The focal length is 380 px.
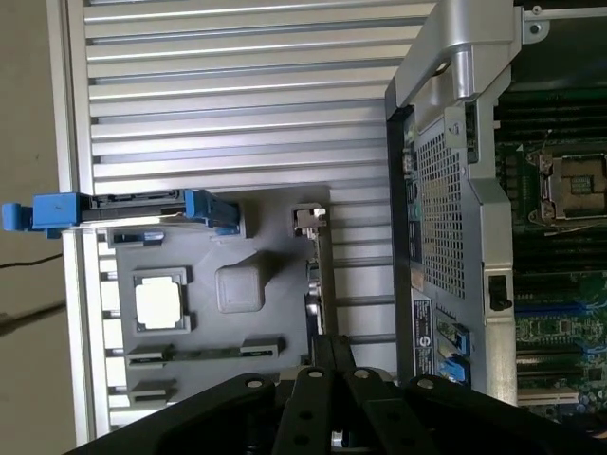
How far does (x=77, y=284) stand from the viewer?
38.0 centimetres

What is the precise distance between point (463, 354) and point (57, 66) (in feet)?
1.481

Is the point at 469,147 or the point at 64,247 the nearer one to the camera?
the point at 469,147

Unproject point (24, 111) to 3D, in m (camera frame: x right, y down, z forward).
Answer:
(-0.936, -0.401, 1.239)

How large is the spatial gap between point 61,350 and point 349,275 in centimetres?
127.1

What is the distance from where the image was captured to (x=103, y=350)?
1.246ft

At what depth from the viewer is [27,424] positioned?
1257mm

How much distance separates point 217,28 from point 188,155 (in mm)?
131

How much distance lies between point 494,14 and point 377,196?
194mm

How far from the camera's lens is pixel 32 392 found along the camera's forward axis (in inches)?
49.35

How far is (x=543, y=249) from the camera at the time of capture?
0.349 metres

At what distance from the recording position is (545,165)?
0.345 metres

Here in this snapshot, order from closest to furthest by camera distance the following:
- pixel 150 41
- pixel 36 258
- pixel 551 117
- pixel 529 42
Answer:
pixel 529 42 < pixel 551 117 < pixel 150 41 < pixel 36 258

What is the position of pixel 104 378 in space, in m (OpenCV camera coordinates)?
(-0.204, 0.151, 0.381)

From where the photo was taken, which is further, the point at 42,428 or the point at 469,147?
the point at 42,428

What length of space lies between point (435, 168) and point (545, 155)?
149mm

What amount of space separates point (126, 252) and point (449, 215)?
0.984 feet

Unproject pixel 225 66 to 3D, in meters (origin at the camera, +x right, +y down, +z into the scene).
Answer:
(-0.079, -0.165, 0.374)

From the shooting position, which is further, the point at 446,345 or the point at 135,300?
the point at 135,300

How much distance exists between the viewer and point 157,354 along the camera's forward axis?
1.143 feet

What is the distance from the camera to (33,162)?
4.070ft

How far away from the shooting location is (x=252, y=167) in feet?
1.231

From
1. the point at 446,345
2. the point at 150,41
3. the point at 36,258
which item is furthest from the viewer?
the point at 36,258
